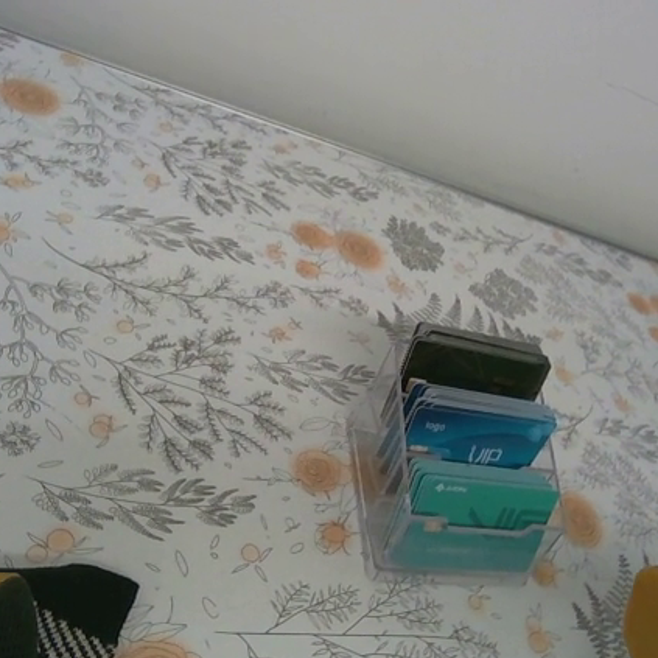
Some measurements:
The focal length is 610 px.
If the camera were level and pointing due south, would the black card at x=475, y=361 be toward the east or west?
West

If the photo were a map with north at the top, would the striped black-and-white sock at x=58, y=615 be north of the blue card at x=478, y=436?
No

Dragging the black card at x=475, y=361 to the right in the image: away from the centre or toward the centre?
Away from the centre

In a list sorted by decreasing x-coordinate, would an object exactly at the image centre come before or after the blue card at x=478, y=436?
After

If the striped black-and-white sock at x=58, y=615 stays put and the blue card at x=478, y=436 is nudged so they touch, which way is the blue card at x=478, y=436 nudged, right or left, as the camera sees it?
Left

